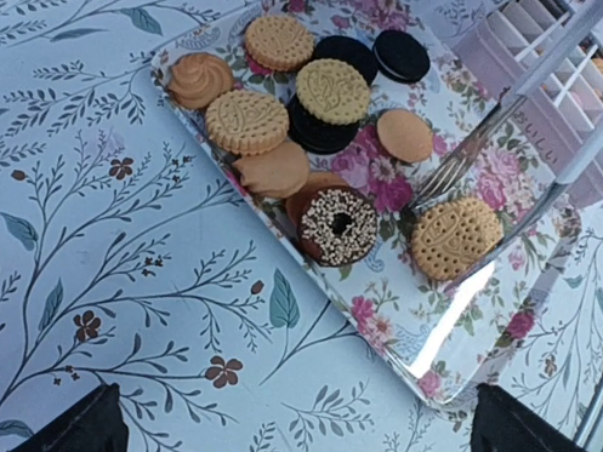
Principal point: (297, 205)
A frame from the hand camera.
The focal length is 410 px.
**Could you estimate how far the golden cookie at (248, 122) is from the gripper's fingertips in each direction? Please give signed x, y, z in inches, where the axes are x right, y down, z forward.**
(-1.1, -3.8, 5.2)

